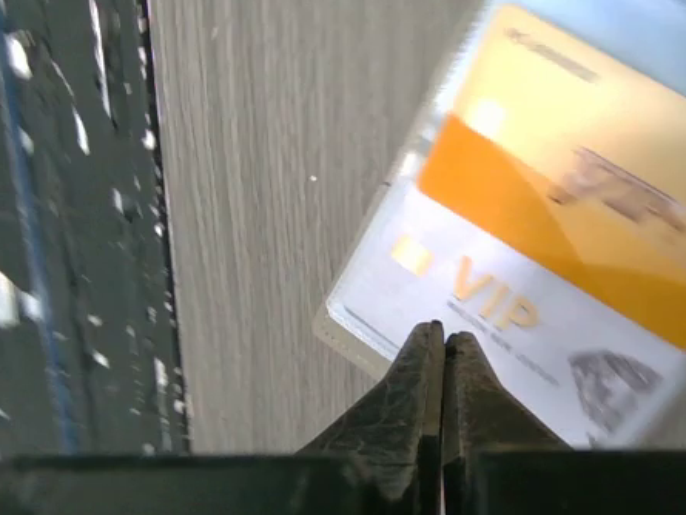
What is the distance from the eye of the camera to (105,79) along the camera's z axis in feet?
0.781

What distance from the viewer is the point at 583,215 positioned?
162 millimetres

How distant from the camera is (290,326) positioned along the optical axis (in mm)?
232

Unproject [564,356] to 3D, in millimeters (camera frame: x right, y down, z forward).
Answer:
(61, 27, 176)

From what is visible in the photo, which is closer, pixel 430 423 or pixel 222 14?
pixel 430 423

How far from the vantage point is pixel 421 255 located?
0.617 feet

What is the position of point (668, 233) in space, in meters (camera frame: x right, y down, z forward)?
(0.080, -0.006, 0.153)

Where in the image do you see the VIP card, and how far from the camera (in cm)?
(614, 212), 15.8 cm

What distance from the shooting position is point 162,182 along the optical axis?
0.241 metres

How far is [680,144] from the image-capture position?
0.480 feet

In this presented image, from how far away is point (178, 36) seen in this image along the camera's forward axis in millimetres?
220

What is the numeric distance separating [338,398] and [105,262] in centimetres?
10.2

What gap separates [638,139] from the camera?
0.494 ft

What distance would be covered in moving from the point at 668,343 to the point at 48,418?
0.831 feet

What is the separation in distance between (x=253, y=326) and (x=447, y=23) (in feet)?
0.399

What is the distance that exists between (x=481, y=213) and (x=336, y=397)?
0.091 m

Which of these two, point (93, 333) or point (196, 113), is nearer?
point (196, 113)

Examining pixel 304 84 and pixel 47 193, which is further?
pixel 47 193
